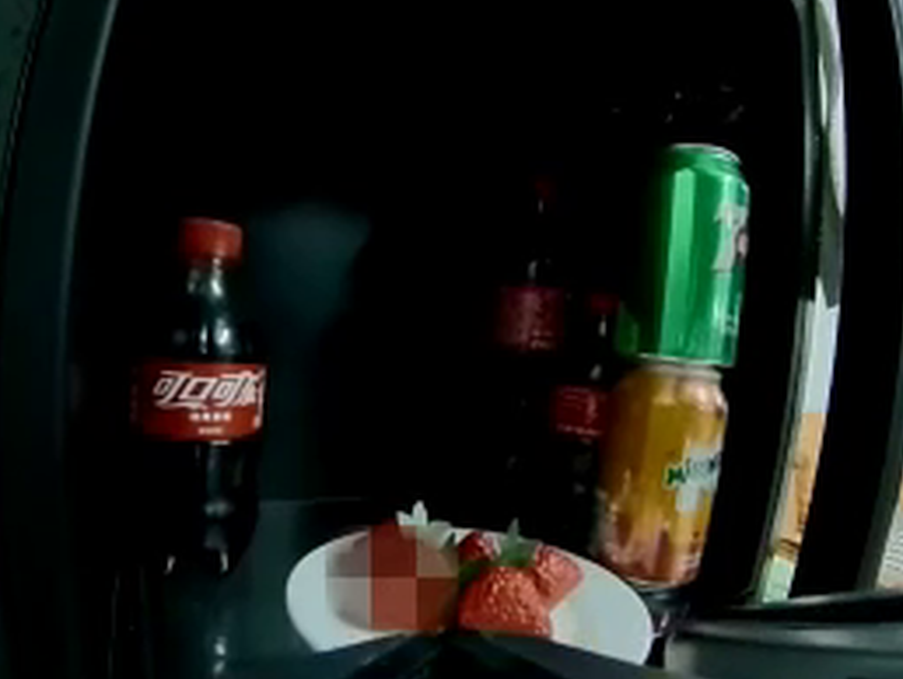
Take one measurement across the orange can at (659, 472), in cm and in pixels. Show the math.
True span ≈ 5.8 cm
Opposite edges: (604, 464), (715, 480)
Span in the image = √((715 - 604)² + (480 - 464)²) = 112 px
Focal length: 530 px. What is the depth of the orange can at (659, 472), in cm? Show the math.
Depth = focal length × true span / span in the image = 530 × 5.8 / 112 = 27.4 cm
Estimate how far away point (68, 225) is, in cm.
9.5
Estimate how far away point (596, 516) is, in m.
0.277
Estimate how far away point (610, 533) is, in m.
0.267
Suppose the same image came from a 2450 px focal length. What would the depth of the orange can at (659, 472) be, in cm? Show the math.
Depth = focal length × true span / span in the image = 2450 × 5.8 / 112 = 126.9 cm
